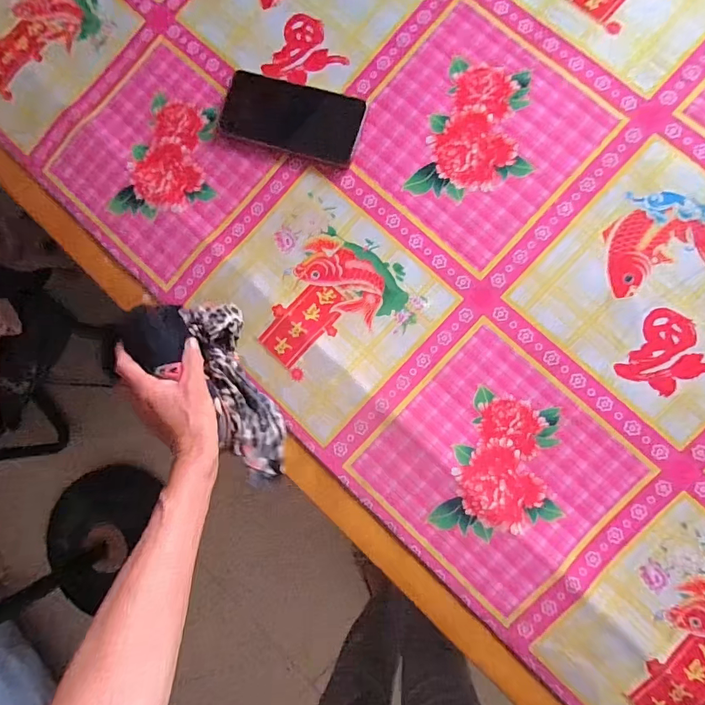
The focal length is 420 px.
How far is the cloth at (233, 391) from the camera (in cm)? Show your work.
Endpoints: (214, 305), (266, 478)
True size ≈ 19.6 cm
Size in the image = √((266 − 214)² + (478 − 305)²) = 181 px
Distance = focal length × true size ÷ size in the image = 420 × 19.6 ÷ 181 = 45.5 cm
